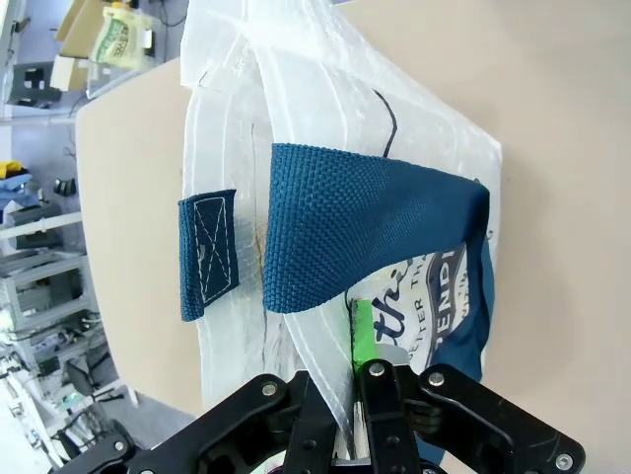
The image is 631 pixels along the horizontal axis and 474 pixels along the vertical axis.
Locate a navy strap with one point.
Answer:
(365, 227)

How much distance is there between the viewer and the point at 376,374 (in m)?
0.10

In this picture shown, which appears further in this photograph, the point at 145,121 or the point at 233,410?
the point at 145,121

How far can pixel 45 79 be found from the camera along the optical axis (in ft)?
6.59

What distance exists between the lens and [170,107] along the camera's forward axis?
46.3 centimetres

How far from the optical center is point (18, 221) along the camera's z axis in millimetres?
2036

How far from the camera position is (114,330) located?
63.3 cm

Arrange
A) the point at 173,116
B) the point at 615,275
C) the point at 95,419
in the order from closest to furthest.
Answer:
1. the point at 615,275
2. the point at 173,116
3. the point at 95,419

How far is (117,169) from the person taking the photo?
0.54m

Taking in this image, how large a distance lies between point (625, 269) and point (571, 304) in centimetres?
7.2

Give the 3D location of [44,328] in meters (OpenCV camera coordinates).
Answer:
(-1.665, 0.512, 1.704)

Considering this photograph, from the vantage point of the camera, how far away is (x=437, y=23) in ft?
0.98

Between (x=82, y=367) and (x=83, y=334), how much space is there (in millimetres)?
682

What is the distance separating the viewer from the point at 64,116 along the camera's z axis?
6.926 ft

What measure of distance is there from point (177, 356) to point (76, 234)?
7.586 feet

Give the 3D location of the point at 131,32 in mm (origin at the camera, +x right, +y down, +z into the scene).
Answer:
(-896, -1031, 1356)

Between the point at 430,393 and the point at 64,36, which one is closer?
the point at 430,393

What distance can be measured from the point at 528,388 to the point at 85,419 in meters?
4.27
